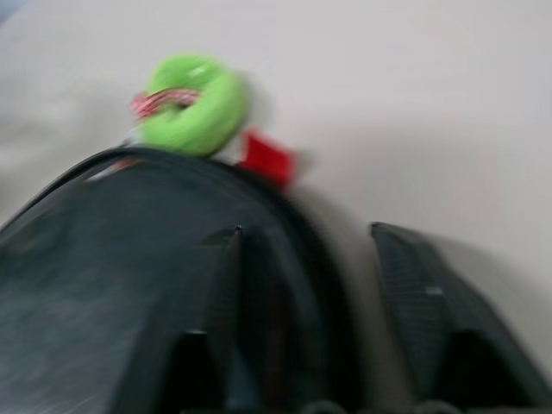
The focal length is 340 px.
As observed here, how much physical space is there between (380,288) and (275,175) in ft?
0.156

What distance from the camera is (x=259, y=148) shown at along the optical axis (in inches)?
4.50

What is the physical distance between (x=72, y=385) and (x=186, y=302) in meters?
0.057

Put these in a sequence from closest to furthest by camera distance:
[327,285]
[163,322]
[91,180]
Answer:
[163,322] → [327,285] → [91,180]

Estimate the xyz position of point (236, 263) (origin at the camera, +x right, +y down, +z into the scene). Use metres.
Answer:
(-0.009, 0.014, 0.085)

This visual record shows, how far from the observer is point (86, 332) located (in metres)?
0.099

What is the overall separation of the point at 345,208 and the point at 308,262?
0.034m

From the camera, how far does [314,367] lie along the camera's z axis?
75mm

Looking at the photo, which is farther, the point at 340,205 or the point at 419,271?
the point at 340,205

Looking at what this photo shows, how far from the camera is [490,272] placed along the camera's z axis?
0.092m

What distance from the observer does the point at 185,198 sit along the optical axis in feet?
0.366

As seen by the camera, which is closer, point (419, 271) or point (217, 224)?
point (419, 271)

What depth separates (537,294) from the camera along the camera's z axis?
0.086 meters

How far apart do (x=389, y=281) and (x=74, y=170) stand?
0.462ft

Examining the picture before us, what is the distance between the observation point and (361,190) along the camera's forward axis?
0.387ft

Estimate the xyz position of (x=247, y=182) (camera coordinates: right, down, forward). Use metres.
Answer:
(-0.008, -0.008, 0.108)

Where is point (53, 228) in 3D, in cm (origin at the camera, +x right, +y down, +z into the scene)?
(-8.5, 0.8, 13.1)

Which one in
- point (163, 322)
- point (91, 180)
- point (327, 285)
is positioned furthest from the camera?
point (91, 180)

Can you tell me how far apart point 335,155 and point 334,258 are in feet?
0.136

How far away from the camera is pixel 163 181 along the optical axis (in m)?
0.120

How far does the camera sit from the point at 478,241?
96mm

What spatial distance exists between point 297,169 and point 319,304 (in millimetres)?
63

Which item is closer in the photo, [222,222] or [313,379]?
[313,379]
